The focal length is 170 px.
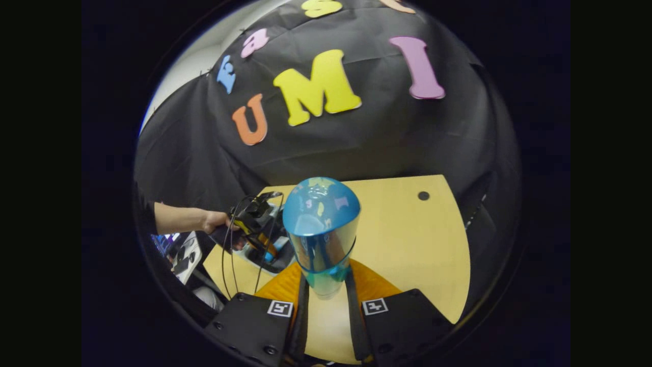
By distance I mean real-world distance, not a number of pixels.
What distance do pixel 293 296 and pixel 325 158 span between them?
0.692 meters

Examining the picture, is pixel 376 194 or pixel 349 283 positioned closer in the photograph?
pixel 349 283

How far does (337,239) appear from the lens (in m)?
0.071

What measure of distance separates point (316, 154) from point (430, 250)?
631 millimetres

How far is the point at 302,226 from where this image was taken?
68mm

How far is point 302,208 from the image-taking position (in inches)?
2.86

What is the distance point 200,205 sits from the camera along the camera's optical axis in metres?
0.897

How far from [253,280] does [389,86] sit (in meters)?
0.866

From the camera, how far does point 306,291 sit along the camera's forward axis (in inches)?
3.58

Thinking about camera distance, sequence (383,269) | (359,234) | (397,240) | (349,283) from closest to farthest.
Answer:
(349,283) < (383,269) < (397,240) < (359,234)

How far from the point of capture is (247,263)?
475 millimetres

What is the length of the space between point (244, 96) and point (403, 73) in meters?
0.720

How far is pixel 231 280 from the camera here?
40.5 cm

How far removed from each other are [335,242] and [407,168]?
0.653 meters

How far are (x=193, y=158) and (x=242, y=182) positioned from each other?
0.378m

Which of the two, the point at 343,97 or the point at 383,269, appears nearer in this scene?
the point at 383,269

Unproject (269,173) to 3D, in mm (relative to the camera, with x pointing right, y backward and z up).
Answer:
(-323, -848, 82)

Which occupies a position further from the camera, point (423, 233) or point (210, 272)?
point (210, 272)

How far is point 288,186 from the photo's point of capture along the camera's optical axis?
35.73 inches

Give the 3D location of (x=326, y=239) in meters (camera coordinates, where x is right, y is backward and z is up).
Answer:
(0.000, -0.067, -0.026)

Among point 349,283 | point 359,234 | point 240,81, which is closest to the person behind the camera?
point 349,283

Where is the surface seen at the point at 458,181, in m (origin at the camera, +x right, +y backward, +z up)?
(0.598, -0.557, 0.026)

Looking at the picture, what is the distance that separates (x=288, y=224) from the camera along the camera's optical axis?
72 mm
